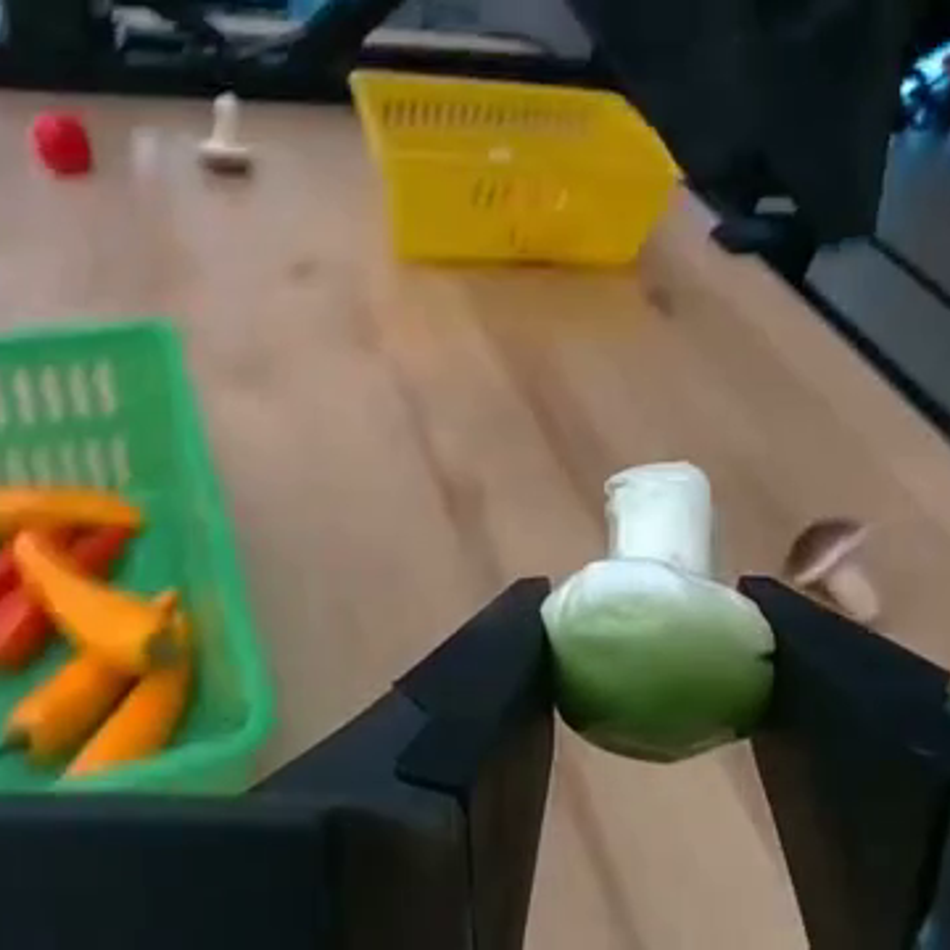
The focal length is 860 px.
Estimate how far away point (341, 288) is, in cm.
39.1
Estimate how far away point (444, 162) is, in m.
0.383
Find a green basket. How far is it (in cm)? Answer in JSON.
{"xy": [220, 571], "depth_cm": 18.6}
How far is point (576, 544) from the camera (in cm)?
29.4
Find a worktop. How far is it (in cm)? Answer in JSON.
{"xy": [431, 420], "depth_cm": 33.1}
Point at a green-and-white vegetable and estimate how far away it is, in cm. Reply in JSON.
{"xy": [658, 634], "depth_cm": 8.8}
